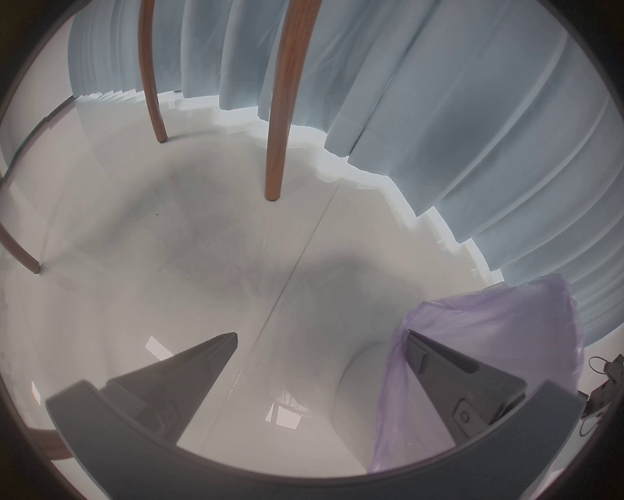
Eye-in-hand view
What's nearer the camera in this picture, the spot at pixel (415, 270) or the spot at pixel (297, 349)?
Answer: the spot at pixel (297, 349)
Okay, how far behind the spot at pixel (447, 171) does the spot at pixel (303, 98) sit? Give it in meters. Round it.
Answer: 0.04 m
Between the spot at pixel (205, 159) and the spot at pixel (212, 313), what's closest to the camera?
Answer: the spot at pixel (212, 313)
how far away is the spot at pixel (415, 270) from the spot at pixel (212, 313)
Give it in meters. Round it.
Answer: 0.38 m
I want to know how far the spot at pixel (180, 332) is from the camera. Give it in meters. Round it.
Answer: 0.17 m
